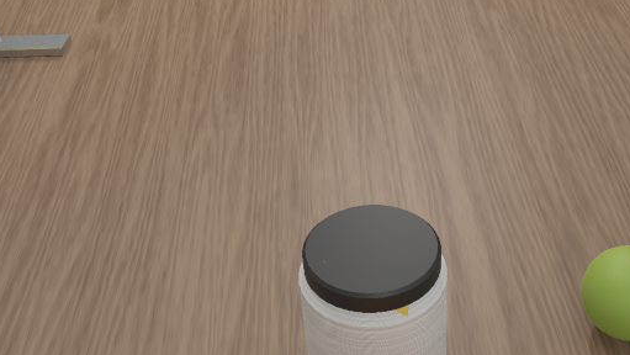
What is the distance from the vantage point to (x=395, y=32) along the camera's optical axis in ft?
3.11

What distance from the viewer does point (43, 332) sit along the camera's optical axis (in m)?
0.64

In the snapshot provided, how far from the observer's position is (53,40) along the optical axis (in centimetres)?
96.5

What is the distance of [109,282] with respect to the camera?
672mm

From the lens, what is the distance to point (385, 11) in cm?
98.7

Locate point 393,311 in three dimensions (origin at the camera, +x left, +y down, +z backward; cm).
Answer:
(-4.3, 7.3, -49.4)

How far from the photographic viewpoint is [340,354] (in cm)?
51.3

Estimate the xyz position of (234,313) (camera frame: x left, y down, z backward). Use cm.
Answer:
(5.6, 9.5, -63.6)

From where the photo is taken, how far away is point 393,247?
512 millimetres

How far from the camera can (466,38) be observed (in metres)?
0.92

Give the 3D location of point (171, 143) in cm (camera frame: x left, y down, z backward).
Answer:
(12.8, -3.0, -81.2)

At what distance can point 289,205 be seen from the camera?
2.388ft
